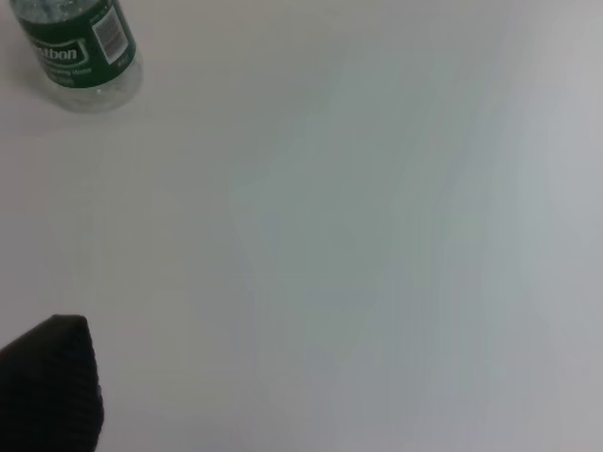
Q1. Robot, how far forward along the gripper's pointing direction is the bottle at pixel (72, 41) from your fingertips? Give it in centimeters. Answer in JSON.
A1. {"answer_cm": 31.8}

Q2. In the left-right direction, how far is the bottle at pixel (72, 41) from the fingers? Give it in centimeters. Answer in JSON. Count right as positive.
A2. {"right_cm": -17.8}

